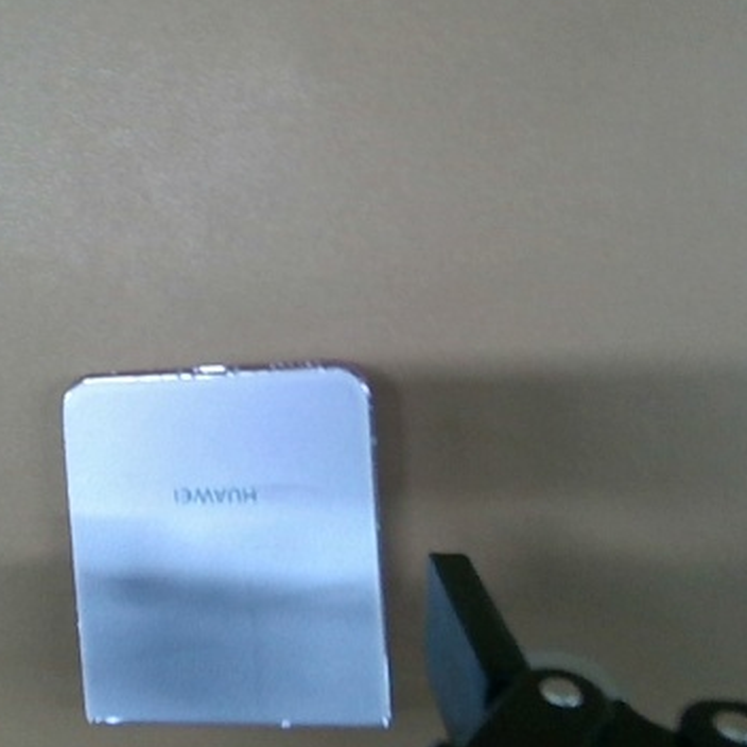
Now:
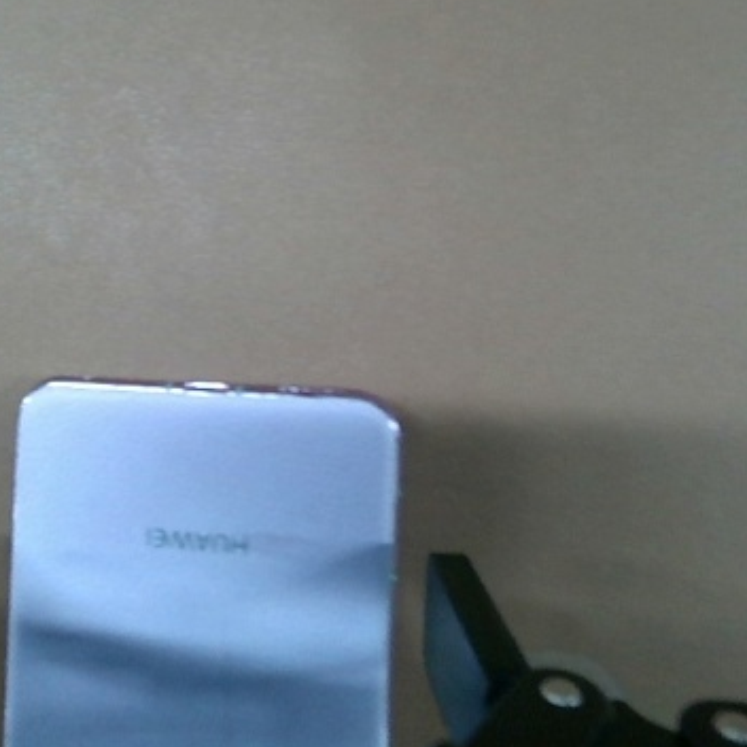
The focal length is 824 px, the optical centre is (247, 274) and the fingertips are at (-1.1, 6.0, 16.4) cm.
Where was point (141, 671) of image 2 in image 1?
[182, 605]
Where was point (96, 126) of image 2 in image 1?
[99, 163]
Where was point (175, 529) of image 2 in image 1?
[197, 487]
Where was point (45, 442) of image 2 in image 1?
[86, 428]
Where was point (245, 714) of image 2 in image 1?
[269, 633]
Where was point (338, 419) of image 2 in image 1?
[318, 386]
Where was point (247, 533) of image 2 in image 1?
[255, 485]
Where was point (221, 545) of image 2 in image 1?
[235, 497]
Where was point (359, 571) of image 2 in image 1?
[349, 508]
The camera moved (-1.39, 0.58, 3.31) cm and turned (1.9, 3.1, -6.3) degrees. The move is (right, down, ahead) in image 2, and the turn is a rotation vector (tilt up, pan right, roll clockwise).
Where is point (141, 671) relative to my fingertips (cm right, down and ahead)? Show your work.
Match in image 1: (182, 605)
Lens distortion: small
With the camera's turn undone = (182, 605) rotated by (-1.9, -3.1, 6.3) degrees = (97, 628)
Parallax in x = 97 - 141 = -44 px
Pixels from centre = 97 - 247 = -150 px
Depth = (focal length * move right - pixels from centre * move ahead) / parallax = (824 * (-1.39) - (-150) * 3.31) / (-44) = (-1145.36 - (-496.5)) / (-44) = -648.86 / (-44) = 14.7 cm
Right of the camera = (x - centre x) * depth / focal length = (141 - 247) * 14.7 / 824 = -1.9 cm
Down from the camera = (y - centre y) * depth / focal length = (671 - 274) * 14.7 / 824 = 7.1 cm
Offset = (right, down, depth) - fingertips = (-1.9, 7.1, 14.7) - (-1.1, 6.0, 16.4) = (-0.8, 1.1, -1.7) cm
Would the fingertips close on that exact spot? maybe
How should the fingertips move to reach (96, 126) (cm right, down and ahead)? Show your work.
Match in image 1: (99, 163)
Lens distortion: small
With the camera's turn undone = (99, 163) rotated by (-1.9, -3.1, 6.3) degrees = (65, 172)
Parallax in y = 172 - 126 = 46 px
Pixels from centre = 172 - 274 = -102 px
Depth = (focal length * move down - pixels from centre * move ahead) / parallax = (824 * 0.58 - (-102) * 3.31) / 46 = (477.92 - (-337.62)) / 46 = 815.54 / 46 = 17.7 cm
Right of the camera = (x - centre x) * depth / focal length = (96 - 247) * 17.7 / 824 = -3.2 cm
Down from the camera = (y - centre y) * depth / focal length = (126 - 274) * 17.7 / 824 = -3.2 cm
Offset = (right, down, depth) - fingertips = (-3.2, -3.2, 17.7) - (-1.1, 6.0, 16.4) = (-2.1, -9.2, 1.3) cm
Would the fingertips close on that exact spot? no
